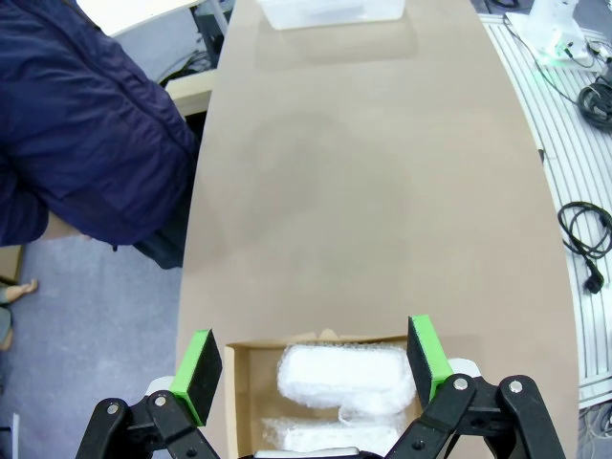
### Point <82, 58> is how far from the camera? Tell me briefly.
Around 417 mm.

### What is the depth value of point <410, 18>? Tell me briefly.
642 mm from the camera.

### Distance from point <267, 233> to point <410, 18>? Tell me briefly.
Straight line: 570 mm.

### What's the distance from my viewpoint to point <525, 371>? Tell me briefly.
389 mm.

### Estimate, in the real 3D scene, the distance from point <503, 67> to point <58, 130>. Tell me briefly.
About 804 mm, straight-line.

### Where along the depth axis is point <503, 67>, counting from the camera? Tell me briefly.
565 mm.

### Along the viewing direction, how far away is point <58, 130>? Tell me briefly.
Estimated at 412 mm.

